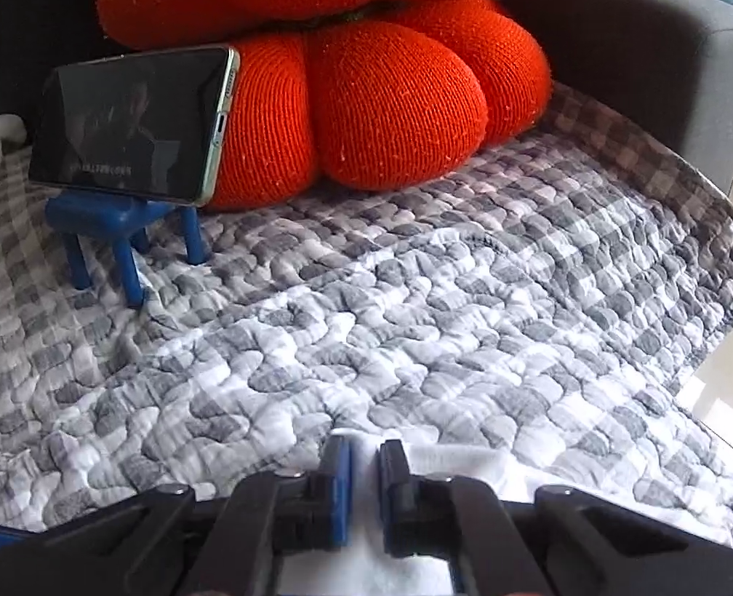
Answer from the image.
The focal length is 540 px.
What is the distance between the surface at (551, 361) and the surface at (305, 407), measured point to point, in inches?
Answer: Best guess: 4.4 inches.
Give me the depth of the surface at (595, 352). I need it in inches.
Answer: The depth is 10.0 inches.
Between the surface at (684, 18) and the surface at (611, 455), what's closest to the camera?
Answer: The surface at (611, 455) is closer to the camera.
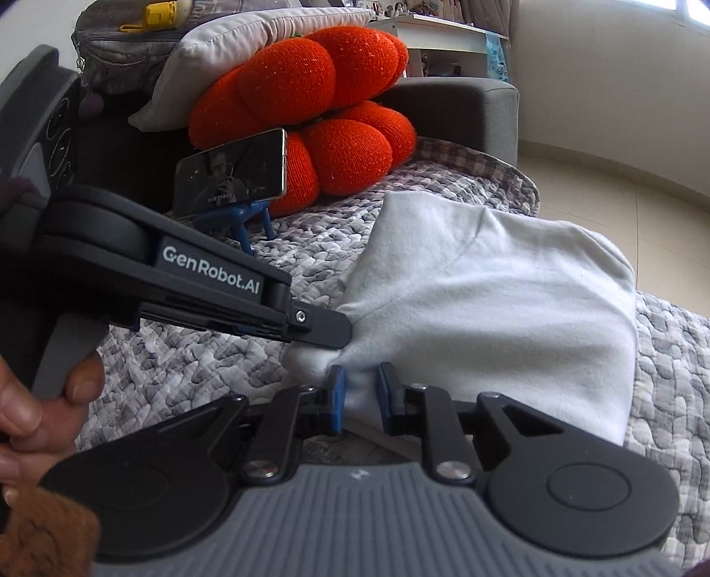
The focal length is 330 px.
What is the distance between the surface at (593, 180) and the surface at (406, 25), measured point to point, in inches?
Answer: Best guess: 48.5 inches.
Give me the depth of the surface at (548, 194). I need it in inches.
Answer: The depth is 49.4 inches.
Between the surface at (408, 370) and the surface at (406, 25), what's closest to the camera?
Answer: The surface at (408, 370) is closer to the camera.
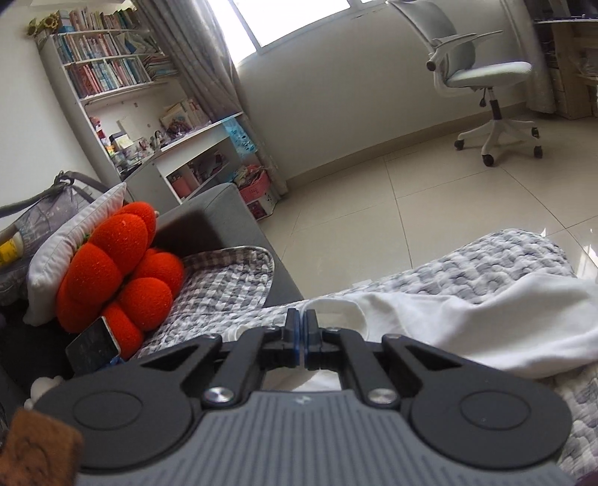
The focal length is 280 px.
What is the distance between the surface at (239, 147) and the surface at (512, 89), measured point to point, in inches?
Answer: Best guess: 80.2 inches.
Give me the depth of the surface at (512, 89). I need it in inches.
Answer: The depth is 52.4 inches.
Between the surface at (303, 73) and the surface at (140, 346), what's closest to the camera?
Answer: The surface at (140, 346) is closer to the camera.
